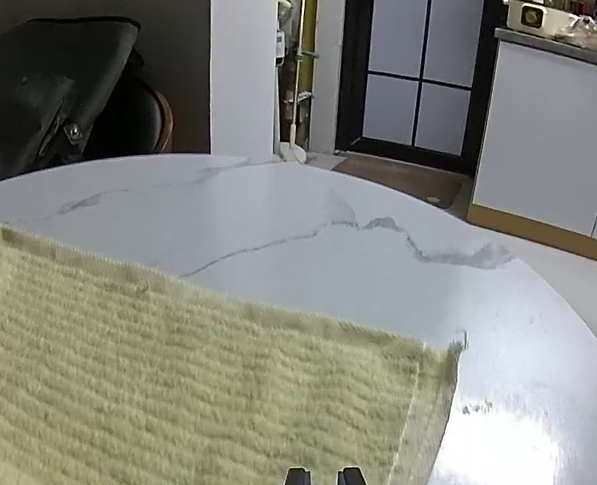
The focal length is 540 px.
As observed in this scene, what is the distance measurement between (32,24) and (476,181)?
1635 mm

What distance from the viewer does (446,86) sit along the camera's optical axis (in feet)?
7.80

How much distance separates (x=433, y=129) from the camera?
2.49 metres

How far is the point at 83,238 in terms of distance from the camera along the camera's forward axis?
351 mm

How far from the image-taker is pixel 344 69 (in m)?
2.50

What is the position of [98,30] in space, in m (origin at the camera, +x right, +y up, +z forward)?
(-0.311, 0.346, 0.763)

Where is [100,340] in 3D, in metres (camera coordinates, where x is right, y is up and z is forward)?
(-0.096, -0.044, 0.245)

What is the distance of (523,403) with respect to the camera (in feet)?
0.73

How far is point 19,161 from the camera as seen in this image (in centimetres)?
70.7

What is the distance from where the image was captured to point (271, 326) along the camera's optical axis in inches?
10.24

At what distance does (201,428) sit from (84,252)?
0.547ft

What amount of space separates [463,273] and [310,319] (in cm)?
11.7

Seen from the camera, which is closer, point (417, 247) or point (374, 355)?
point (374, 355)

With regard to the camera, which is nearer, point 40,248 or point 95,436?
point 95,436

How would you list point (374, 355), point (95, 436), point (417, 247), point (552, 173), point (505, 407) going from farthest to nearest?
point (552, 173)
point (417, 247)
point (374, 355)
point (505, 407)
point (95, 436)

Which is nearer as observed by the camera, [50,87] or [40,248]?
[40,248]

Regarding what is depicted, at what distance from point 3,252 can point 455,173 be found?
7.933 ft

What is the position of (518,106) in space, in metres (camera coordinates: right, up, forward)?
(0.770, 0.519, 1.781)

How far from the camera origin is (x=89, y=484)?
0.557 feet

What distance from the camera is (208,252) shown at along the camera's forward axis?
33.4 cm

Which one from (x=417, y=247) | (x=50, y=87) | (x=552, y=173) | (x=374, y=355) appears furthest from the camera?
(x=552, y=173)

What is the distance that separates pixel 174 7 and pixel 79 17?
162 mm

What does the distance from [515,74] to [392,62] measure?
31.92 inches
